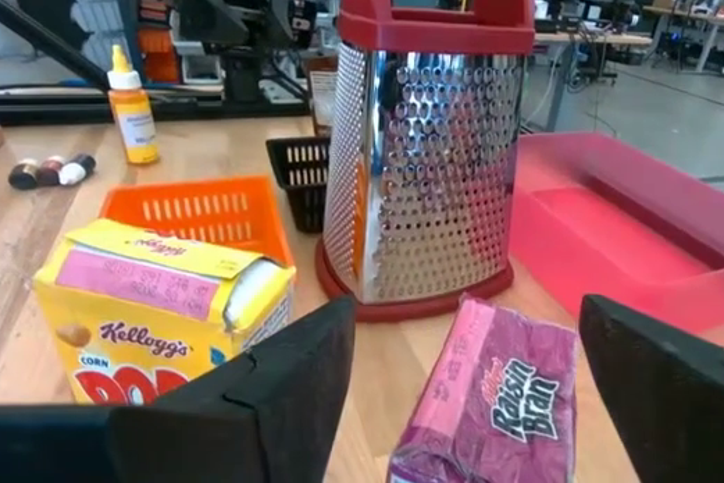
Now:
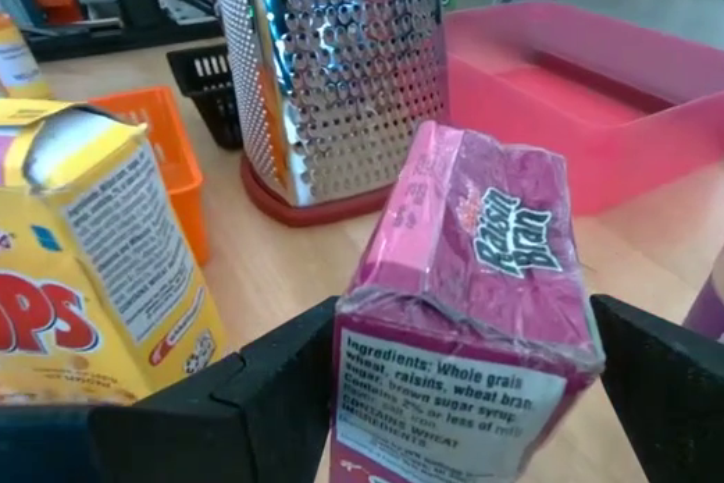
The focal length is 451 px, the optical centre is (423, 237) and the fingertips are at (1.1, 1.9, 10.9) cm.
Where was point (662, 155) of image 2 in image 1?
[700, 307]
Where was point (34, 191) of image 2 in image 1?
[227, 329]
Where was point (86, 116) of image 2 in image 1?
[264, 264]
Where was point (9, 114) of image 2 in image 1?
[215, 264]
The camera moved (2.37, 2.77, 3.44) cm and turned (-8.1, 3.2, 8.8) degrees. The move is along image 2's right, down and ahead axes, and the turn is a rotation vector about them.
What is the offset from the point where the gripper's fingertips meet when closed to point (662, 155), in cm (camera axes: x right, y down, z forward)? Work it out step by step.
Same point in image 1: (700, 307)
Lens distortion: small
Without the rotation = (700, 307) rotated by (8.1, -3.2, -8.8) degrees = (667, 202)
Disparity in y = 202 - 155 = 47 px
Pixels from centre = 202 - 237 = -35 px
Depth = (focal length × move down - pixels from centre × move ahead) / disparity = (451 × 2.77 - (-35) × 3.44) / 47 = (1249.27 - (-120.4)) / 47 = 1369.67 / 47 = 29.1 cm
Right of the camera ≈ 15.6 cm
Down from the camera ≈ -5.3 cm
Offset = (right, down, depth) - fingertips = (15.6, -5.3, 29.1) - (1.1, 1.9, 10.9) = (14.5, -7.2, 18.2) cm
Between the fingers? no
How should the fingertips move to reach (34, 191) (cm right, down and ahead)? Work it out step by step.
Same point in image 1: (227, 329)
Lens distortion: small
Without the rotation = (227, 329) rotated by (8.1, -3.2, -8.8) degrees = (213, 296)
Disparity in x = 213 - 34 = 179 px
Pixels from centre = 213 - 423 = -210 px
Depth = (focal length × move right - pixels from centre × move ahead) / disparity = (451 × 2.37 - (-210) × 3.44) / 179 = (1068.87 - (-722.4)) / 179 = 1791.27 / 179 = 10.0 cm
Right of the camera ≈ -8.8 cm
Down from the camera ≈ -1.0 cm
Offset = (right, down, depth) - fingertips = (-8.8, -1.0, 10.0) - (1.1, 1.9, 10.9) = (-9.9, -2.9, -0.9) cm
Between the fingers? no
